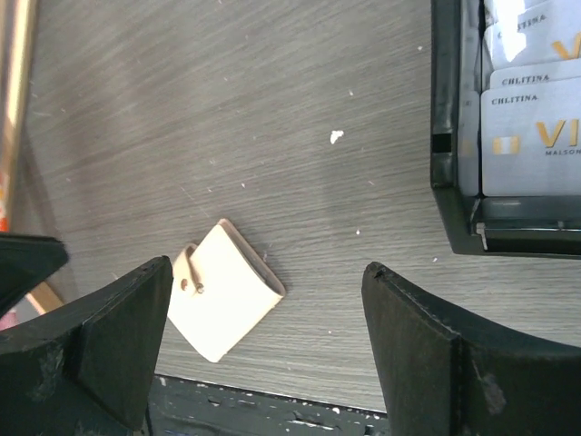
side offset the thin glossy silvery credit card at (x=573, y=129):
137 mm right.
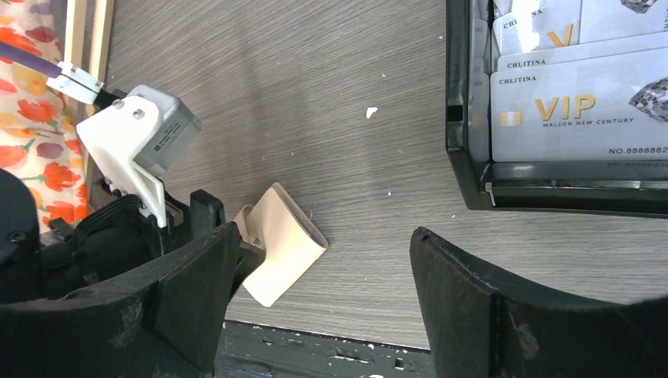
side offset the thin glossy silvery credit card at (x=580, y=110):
136 mm right.
